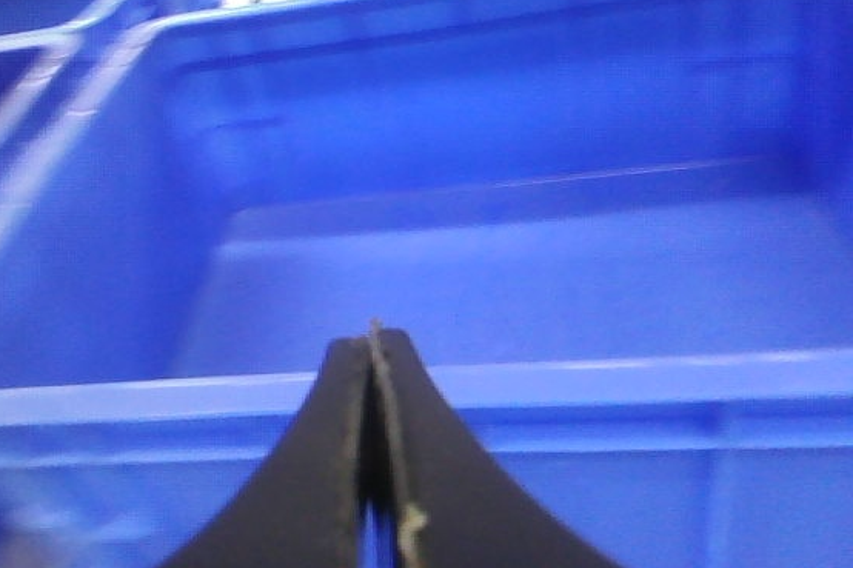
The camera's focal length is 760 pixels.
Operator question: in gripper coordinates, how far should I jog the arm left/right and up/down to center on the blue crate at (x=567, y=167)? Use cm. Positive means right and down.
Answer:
[14.3, 10.6]
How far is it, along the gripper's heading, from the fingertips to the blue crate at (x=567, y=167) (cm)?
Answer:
40.9
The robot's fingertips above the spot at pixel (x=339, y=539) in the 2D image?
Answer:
yes
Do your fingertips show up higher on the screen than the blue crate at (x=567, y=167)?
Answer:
no
